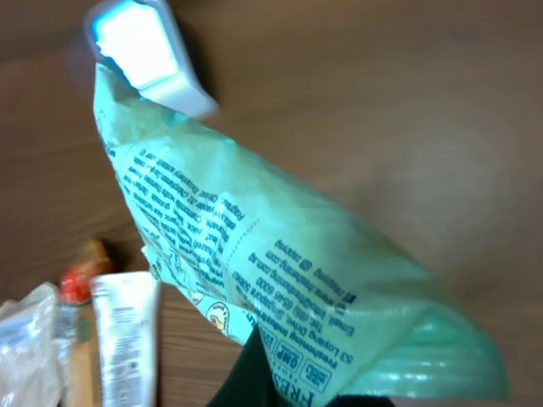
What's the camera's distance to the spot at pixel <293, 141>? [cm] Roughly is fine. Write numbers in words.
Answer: forty centimetres
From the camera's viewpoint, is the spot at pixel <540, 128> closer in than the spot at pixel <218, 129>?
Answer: yes
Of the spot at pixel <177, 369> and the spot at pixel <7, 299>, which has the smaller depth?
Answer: the spot at pixel <177, 369>
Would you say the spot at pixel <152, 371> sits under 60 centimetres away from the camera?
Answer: yes
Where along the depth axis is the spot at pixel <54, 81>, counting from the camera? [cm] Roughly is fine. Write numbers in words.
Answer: fifty-eight centimetres
